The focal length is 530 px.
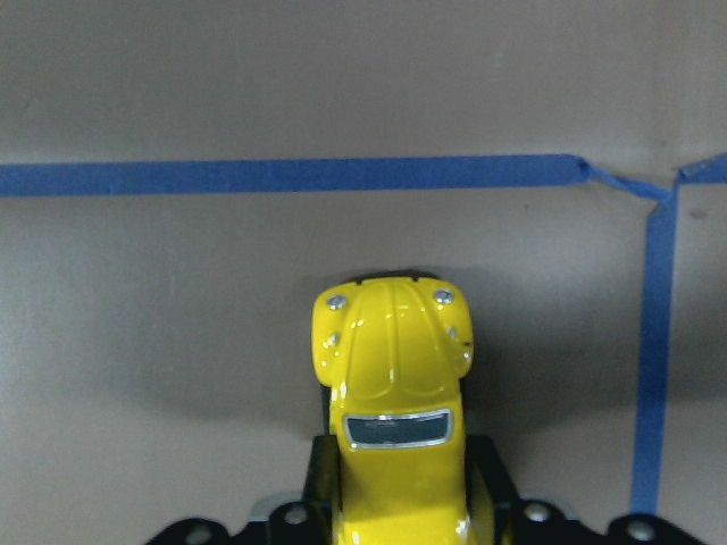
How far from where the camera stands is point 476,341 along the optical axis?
178 mm

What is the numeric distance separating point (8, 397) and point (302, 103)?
0.456 feet

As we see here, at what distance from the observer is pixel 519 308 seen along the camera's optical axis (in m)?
0.177

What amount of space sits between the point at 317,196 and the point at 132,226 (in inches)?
2.38

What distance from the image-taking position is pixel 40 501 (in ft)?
0.597

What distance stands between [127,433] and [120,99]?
11.0 centimetres

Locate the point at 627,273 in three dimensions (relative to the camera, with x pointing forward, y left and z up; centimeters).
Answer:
(17.6, -8.7, 0.0)

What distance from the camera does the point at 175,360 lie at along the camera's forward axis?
0.578ft

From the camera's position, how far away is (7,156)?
16.5 centimetres

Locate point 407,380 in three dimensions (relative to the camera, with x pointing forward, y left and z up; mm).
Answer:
(144, -11, -30)

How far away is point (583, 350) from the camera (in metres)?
0.180

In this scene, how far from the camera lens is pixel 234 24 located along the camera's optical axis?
0.161 meters

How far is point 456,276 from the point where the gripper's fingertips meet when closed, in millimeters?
61

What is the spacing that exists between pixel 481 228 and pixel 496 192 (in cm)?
1.3

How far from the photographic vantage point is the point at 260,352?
6.96 inches

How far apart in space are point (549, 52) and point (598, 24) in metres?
0.017

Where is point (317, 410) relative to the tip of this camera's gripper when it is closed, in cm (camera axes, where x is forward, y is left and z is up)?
(2.0, 2.9, 1.1)

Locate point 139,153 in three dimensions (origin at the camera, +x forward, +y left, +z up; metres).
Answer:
(0.166, 0.072, 0.037)

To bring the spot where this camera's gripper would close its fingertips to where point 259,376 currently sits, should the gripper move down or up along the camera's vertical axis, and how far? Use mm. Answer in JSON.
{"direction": "up", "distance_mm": 23}

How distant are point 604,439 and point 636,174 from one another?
0.092 m

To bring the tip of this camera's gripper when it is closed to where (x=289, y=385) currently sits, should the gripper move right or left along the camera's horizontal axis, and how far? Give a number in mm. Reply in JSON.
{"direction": "left", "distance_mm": 39}

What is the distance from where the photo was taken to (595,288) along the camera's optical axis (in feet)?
0.580
